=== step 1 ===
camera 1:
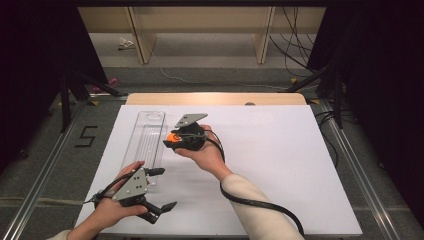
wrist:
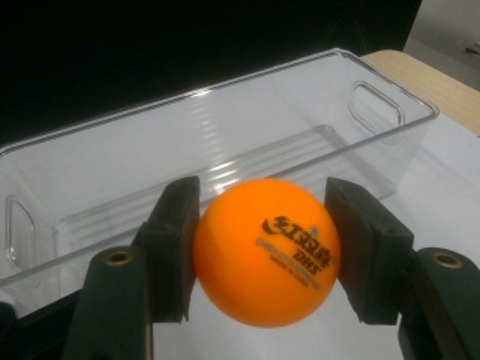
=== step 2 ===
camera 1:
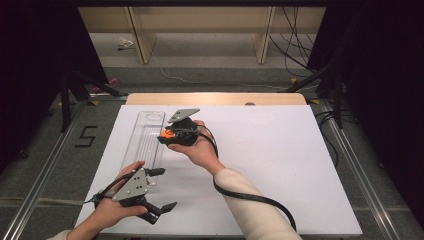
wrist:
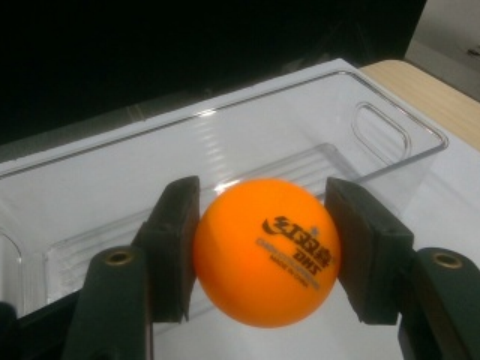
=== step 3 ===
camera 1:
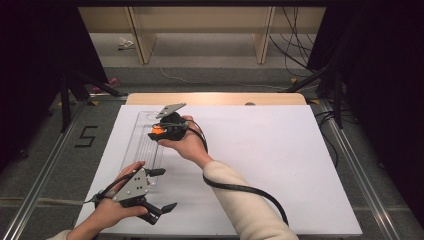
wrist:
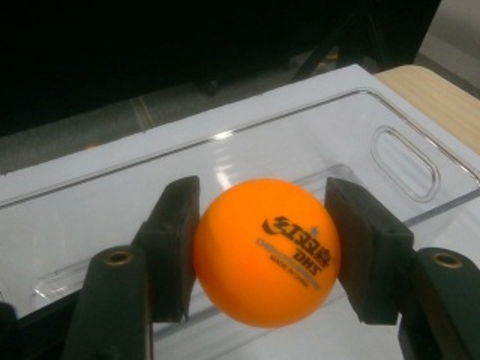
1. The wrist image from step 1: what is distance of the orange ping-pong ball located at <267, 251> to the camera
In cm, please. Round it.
approximately 7 cm
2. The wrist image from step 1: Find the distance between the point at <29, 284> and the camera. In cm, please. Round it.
approximately 14 cm
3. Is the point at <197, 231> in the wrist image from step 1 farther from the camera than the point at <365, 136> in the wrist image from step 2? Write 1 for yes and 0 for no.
0
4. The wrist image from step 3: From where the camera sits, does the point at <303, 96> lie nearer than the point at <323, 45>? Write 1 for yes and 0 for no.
1
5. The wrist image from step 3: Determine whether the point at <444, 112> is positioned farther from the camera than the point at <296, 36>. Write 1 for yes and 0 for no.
0
